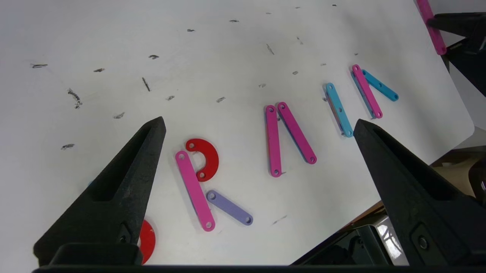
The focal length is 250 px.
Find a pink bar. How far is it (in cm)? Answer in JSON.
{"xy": [286, 114], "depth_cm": 45.7}
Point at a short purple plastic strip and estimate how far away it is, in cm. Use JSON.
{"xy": [216, 199], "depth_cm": 38.8}
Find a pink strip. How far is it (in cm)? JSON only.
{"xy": [198, 198], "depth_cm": 37.4}
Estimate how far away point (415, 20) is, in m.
0.668
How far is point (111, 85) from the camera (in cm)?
37.8
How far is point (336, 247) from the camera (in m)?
0.536
